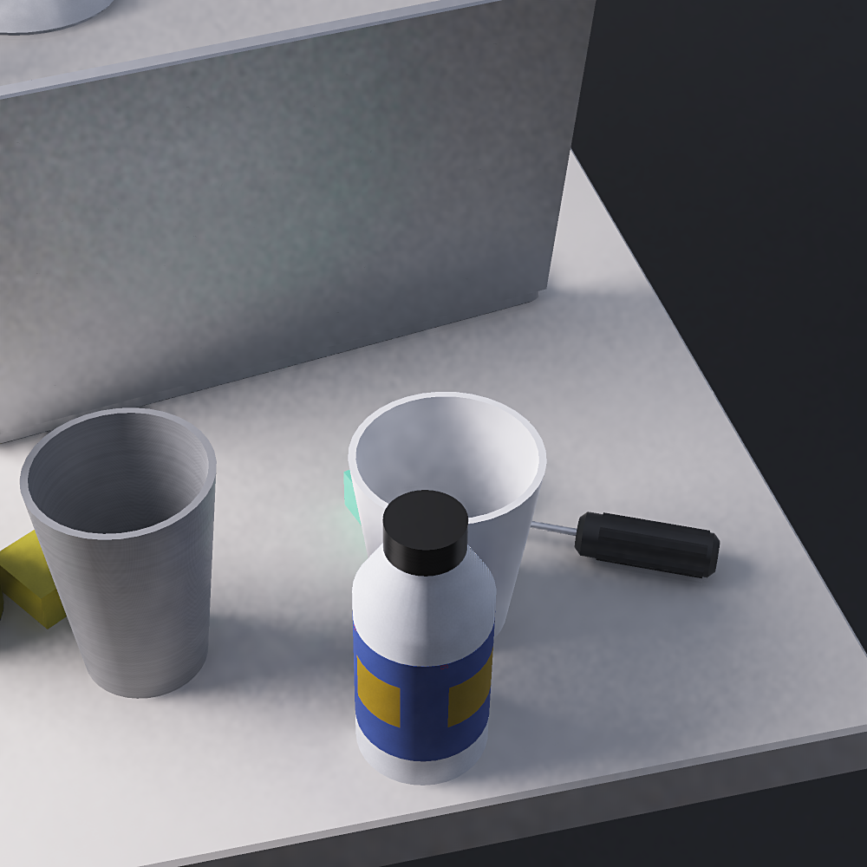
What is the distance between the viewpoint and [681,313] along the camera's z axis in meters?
2.252

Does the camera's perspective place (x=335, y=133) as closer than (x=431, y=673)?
No

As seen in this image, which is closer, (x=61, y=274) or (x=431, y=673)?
(x=431, y=673)

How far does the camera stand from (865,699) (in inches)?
25.61

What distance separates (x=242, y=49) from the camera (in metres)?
0.652

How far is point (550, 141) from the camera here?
30.16 inches

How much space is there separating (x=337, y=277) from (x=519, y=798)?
27.9cm

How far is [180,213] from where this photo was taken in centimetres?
70.1

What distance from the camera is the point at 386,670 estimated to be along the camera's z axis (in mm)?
576

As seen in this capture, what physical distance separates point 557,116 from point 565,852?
3.290 feet

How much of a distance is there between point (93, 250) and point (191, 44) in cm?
40.6

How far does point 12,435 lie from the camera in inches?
29.79

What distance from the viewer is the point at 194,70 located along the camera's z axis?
2.130 ft

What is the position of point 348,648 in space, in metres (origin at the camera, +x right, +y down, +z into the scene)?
(-0.036, 0.090, 0.667)

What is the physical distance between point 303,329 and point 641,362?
17.2cm

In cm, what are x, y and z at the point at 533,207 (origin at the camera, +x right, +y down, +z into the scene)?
(5.0, -11.2, 79.5)

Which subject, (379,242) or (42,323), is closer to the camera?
(42,323)
